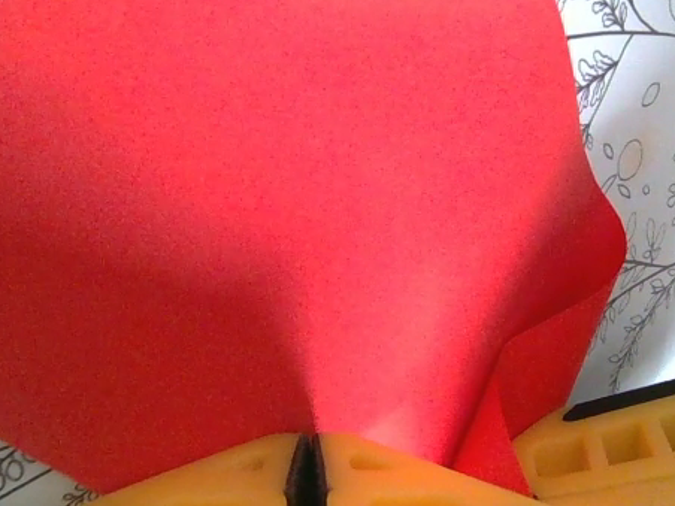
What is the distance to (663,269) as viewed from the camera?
0.151m

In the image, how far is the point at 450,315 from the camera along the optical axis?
104 mm

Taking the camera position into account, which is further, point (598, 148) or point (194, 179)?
point (598, 148)

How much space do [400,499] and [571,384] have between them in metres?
0.080

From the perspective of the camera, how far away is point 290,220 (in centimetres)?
7.8

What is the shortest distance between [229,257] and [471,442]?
70 mm

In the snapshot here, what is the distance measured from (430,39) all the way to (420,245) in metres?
0.031

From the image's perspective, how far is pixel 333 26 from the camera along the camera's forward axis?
74 millimetres

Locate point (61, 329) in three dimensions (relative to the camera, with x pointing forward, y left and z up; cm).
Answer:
(6.4, 3.1, -0.9)

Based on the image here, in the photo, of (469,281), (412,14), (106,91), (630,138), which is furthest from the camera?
(630,138)

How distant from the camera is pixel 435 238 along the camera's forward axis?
0.314 ft

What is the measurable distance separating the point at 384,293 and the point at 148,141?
0.045 metres

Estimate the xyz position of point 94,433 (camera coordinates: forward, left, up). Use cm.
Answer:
(7.0, 3.0, -2.2)

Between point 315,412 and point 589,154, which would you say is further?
point 589,154

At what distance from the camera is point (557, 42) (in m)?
0.100

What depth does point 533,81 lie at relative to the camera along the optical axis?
3.90 inches

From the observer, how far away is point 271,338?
82 mm

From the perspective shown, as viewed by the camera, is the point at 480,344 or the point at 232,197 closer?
the point at 232,197

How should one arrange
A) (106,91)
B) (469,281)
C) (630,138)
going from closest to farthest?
(106,91)
(469,281)
(630,138)

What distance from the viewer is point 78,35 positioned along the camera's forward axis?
57mm

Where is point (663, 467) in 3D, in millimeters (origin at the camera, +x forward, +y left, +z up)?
(107, -57, -38)

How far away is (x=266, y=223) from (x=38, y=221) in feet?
0.092

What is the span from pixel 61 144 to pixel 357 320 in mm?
50
